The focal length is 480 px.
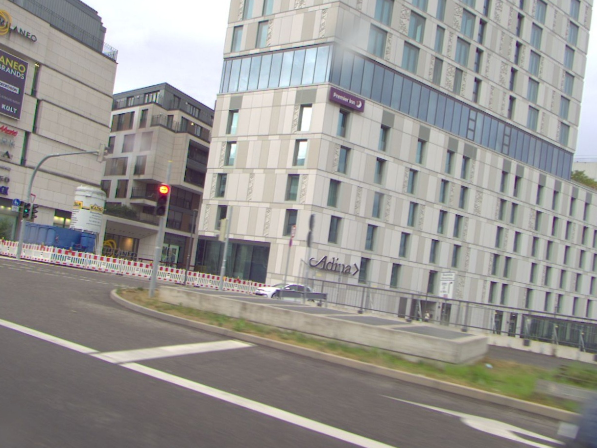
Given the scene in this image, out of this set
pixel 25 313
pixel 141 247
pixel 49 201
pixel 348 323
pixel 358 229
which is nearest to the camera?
pixel 25 313

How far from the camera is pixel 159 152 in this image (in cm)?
6083

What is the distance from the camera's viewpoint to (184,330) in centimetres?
921

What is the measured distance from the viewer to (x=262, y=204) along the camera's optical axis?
42.3 m

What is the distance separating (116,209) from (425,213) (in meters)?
36.1

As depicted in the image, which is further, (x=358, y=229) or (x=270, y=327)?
(x=358, y=229)

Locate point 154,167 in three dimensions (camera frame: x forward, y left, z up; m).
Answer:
(60.30, 17.85, 6.64)

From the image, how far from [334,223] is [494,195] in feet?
68.6

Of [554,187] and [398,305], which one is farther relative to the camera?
[554,187]

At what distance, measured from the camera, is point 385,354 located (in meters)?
9.33

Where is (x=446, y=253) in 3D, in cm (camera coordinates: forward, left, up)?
(4809, -1468, -286)

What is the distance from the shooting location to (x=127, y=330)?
331 inches

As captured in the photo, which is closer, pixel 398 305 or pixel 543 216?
pixel 398 305

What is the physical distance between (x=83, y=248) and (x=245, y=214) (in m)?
14.5

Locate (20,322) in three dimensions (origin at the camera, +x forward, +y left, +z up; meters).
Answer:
(7.72, 4.55, -1.55)

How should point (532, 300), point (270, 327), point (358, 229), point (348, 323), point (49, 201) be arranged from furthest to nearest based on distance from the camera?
point (532, 300) → point (49, 201) → point (358, 229) → point (270, 327) → point (348, 323)

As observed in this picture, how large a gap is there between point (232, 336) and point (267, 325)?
6.26 feet

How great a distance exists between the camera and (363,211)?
139 feet

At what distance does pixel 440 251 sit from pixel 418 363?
4033 centimetres

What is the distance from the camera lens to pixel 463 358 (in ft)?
29.0

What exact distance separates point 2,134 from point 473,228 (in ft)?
151

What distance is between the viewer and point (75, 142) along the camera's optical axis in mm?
50142

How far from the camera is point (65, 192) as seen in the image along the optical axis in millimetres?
49331
